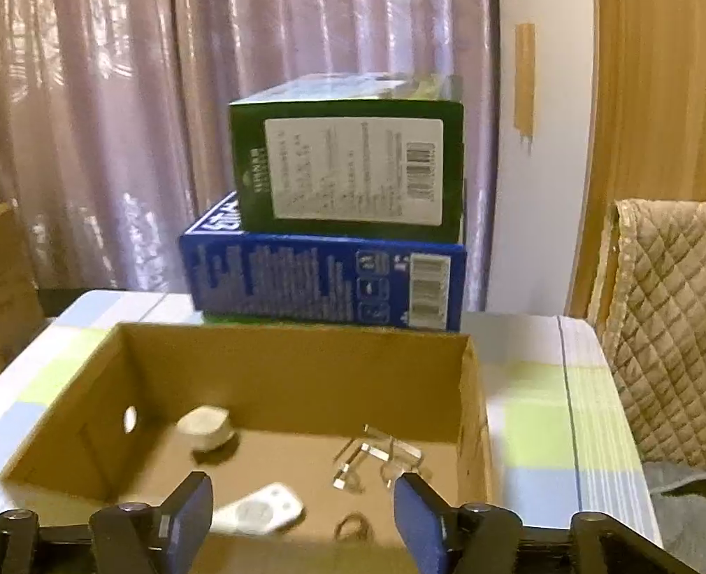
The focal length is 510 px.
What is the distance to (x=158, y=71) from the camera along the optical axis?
1404 mm

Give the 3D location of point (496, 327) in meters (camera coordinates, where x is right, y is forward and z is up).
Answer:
(0.193, 0.682, -0.050)

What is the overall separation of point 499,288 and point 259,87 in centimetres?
84.1

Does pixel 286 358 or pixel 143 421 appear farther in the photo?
pixel 143 421

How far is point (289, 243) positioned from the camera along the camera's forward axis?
481mm

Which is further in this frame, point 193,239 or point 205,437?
point 193,239

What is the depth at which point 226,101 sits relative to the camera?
1.399 m

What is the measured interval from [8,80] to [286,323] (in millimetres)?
1632

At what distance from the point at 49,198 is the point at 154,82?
602 millimetres

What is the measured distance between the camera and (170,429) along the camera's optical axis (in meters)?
0.513

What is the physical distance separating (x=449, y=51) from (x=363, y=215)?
3.512 ft

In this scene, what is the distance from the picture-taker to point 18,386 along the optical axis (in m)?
0.580

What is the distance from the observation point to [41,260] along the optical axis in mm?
1759

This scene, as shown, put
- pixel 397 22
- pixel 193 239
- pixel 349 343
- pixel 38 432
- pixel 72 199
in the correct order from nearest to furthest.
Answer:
pixel 38 432 → pixel 349 343 → pixel 193 239 → pixel 397 22 → pixel 72 199

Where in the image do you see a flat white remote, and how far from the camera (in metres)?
(260, 508), 0.410 metres

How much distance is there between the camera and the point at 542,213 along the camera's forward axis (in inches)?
33.95

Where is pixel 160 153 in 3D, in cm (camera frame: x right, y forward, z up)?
(-58.9, 152.6, 43.1)

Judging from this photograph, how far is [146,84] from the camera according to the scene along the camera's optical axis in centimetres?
142.3
